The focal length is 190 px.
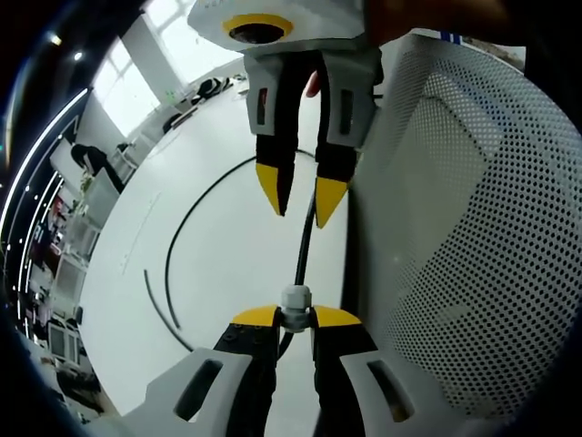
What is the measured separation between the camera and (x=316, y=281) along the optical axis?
226 millimetres

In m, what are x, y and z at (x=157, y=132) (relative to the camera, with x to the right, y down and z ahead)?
(-1.059, -0.675, 1.103)

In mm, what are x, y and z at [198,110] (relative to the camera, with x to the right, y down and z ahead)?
(-628, -715, 1006)

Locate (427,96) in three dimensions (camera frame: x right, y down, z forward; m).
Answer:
(0.120, -0.110, 0.115)

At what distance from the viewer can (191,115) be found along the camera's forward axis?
1.01 metres

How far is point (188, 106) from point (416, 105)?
173.2cm

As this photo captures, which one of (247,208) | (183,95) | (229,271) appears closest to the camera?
(229,271)

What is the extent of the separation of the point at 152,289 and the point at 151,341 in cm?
11.2

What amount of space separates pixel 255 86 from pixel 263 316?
136 millimetres

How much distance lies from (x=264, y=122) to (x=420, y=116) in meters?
0.14

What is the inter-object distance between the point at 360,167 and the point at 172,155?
2.505ft

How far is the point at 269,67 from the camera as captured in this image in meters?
0.09

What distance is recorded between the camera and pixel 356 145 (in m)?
0.10

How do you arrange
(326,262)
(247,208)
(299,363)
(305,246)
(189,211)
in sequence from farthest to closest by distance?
1. (189,211)
2. (247,208)
3. (326,262)
4. (299,363)
5. (305,246)

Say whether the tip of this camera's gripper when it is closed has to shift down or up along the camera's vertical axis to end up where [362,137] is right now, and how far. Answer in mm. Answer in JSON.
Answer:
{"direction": "up", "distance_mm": 102}

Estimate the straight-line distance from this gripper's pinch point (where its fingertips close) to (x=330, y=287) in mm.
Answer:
112

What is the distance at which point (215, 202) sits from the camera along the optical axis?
0.37m

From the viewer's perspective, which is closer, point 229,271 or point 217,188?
point 229,271

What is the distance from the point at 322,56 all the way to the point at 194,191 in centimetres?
43.9

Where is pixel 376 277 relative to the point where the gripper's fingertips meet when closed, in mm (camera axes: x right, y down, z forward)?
(94, 10, 93)

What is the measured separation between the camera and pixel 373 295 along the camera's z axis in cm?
20.1

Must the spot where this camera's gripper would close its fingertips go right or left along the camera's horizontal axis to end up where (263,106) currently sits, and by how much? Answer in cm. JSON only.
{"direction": "left", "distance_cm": 2.3}

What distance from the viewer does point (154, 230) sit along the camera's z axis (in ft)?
1.33

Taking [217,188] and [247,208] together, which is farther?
[217,188]

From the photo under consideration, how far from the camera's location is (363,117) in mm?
85

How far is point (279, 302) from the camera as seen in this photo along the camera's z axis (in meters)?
0.23

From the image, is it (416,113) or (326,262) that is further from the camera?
(326,262)
